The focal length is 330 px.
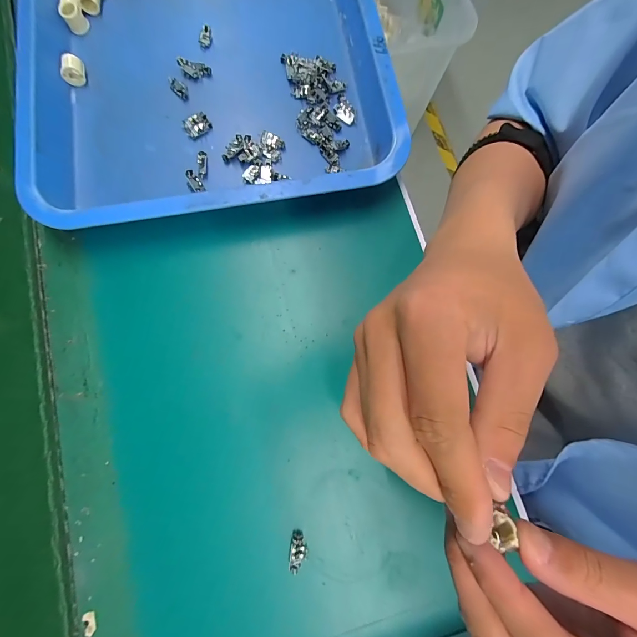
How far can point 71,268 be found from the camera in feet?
0.99

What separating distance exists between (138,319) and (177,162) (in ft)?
0.52

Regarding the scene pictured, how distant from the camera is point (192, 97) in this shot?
1.089ft

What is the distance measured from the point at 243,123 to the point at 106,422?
303 mm

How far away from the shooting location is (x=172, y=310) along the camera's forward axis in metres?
0.32

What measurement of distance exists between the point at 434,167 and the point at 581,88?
4.324 feet

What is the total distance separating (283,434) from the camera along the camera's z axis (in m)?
0.31

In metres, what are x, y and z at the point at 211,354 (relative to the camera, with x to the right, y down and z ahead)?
(-0.106, 0.035, 0.326)

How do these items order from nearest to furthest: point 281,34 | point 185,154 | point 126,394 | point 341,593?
point 341,593, point 126,394, point 185,154, point 281,34

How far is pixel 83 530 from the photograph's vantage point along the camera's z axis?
10.05 inches

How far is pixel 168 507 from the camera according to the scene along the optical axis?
0.27 m

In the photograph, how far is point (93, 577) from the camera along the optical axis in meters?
0.25

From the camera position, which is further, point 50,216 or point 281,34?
point 281,34

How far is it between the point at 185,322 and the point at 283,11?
382 mm

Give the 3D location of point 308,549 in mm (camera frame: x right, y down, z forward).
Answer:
(-8, 179, 256)

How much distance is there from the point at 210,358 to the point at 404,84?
3.973ft

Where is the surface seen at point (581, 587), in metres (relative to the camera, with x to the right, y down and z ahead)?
(0.103, 0.106, 0.130)

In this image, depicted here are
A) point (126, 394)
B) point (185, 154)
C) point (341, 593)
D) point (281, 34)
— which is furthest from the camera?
point (281, 34)

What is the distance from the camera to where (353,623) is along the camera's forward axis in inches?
9.86

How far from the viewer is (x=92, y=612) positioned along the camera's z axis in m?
0.24

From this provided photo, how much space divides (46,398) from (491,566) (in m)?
0.33

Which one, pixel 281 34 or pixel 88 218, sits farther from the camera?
pixel 281 34

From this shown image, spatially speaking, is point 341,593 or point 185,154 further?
point 185,154
